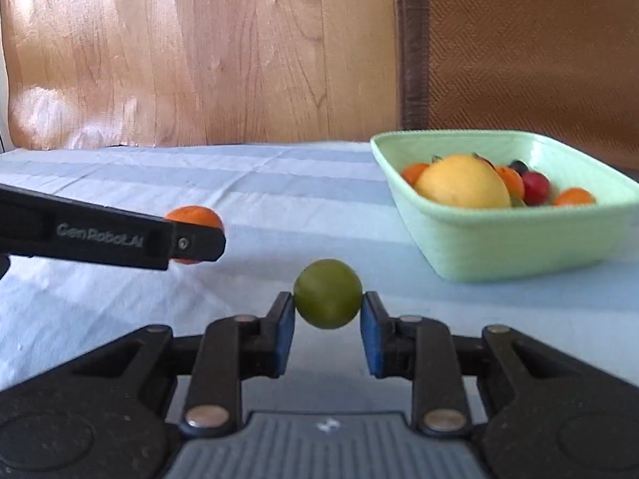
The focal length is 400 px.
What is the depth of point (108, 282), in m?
0.234
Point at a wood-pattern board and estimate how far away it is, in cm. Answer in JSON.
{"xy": [195, 12], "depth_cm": 49.0}
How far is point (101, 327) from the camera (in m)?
0.193
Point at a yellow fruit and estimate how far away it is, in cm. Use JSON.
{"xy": [462, 181], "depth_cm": 22.0}
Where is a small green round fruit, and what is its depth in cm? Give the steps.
Position in the image: (328, 293)
Endpoints: (305, 267), (350, 321)
Apparent span = sqrt((350 - 305)**2 + (321 - 267)**2) = 70 px
True span ~ 2.5 cm
Depth = focal length * true span / apparent span = 400 * 2.5 / 70 = 14.3 cm
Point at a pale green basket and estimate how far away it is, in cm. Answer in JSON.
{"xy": [524, 249], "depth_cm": 20.2}
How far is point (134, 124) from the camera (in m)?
0.579
